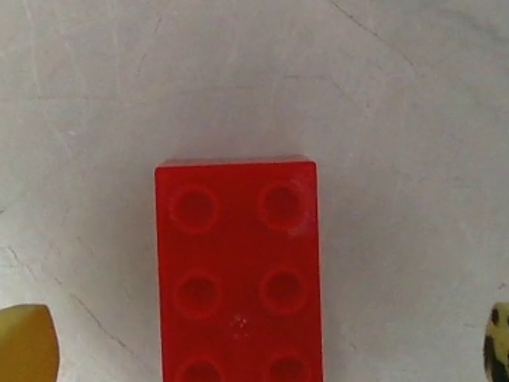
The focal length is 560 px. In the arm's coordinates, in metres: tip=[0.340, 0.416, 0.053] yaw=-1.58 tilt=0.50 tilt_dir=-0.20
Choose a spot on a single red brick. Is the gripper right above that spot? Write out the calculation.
Single red brick: at (236, 305)
Spot straight below the gripper: (260, 302)
Offset right in the image ≈ -0.005 m
Offset up in the image ≈ -0.001 m
Image right, in the arm's axes = (cos(yaw), sin(yaw)) = (cos(-1.58), sin(-1.58)) = (-0.009, -1.000)
Image up, in the arm's axes = (-sin(yaw), cos(yaw)) = (1.000, -0.009)
Move = offset right × image right + offset up × image up = -0.005 × (-0.009, -1.000) + (-0.001) × (1.000, -0.009) = (-0.001, 0.005) m
New position = tip + move = (0.340, 0.416) + (-0.001, 0.005) = (0.339, 0.421) m
Distance to move = √((-0.001)² + 0.005²) = 0.005 m
Lined up (within 0.02 m)? 0.005 < 0.02, so yes
